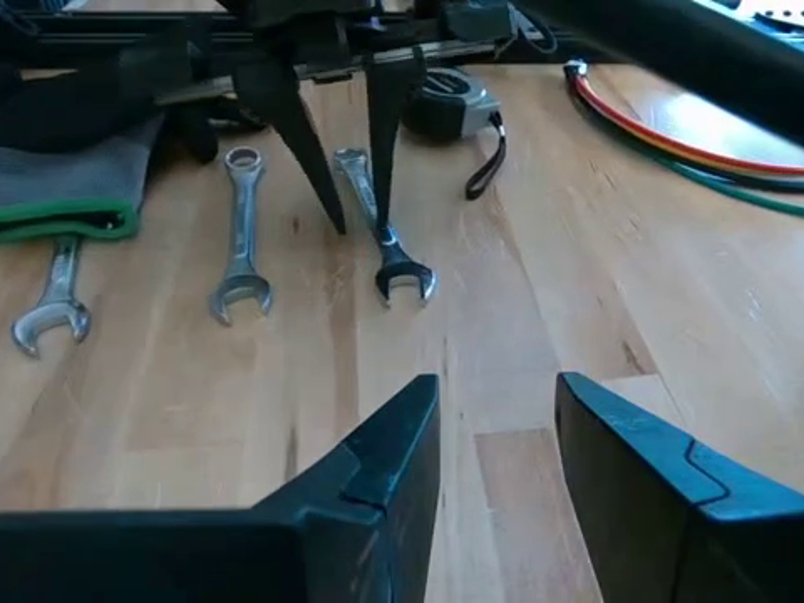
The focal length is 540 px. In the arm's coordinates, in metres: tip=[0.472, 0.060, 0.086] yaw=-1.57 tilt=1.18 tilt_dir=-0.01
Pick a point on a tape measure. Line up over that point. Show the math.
Tape measure: at (449, 109)
Spot straight below the gripper: (470, 575)
Error right in the image ≈ -0.010 m
Error up in the image ≈ 0.272 m
Image right, in the arm's axes = (cos(yaw), sin(yaw)) = (cos(-1.57), sin(-1.57)) = (0.001, -1.000)
Image up, in the arm's axes = (-sin(yaw), cos(yaw)) = (1.000, 0.001)
Move = error right × image right + error up × image up = -0.010 × (0.001, -1.000) + 0.272 × (1.000, 0.001) = (0.272, 0.010) m
Target = tip + move = (0.472, 0.060) + (0.272, 0.010) = (0.744, 0.070) m
Distance to move = √(0.272² + 0.010²) = 0.272 m
Lined up to begin with (within 0.02 m)? 0.272 ≥ 0.02, so no
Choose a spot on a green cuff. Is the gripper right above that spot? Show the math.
Green cuff: at (49, 176)
Spot straight below the gripper: (470, 575)
Error right in the image ≈ -0.217 m
Error up in the image ≈ 0.179 m
Image right, in the arm's axes = (cos(yaw), sin(yaw)) = (cos(-1.57), sin(-1.57)) = (0.001, -1.000)
Image up, in the arm's axes = (-sin(yaw), cos(yaw)) = (1.000, 0.001)
Move = error right × image right + error up × image up = -0.217 × (0.001, -1.000) + 0.179 × (1.000, 0.001) = (0.179, 0.217) m
Target = tip + move = (0.472, 0.060) + (0.179, 0.217) = (0.651, 0.277) m
Distance to move = √(0.179² + 0.217²) = 0.281 m
Lined up (within 0.02 m)? 0.281 ≥ 0.02, so no
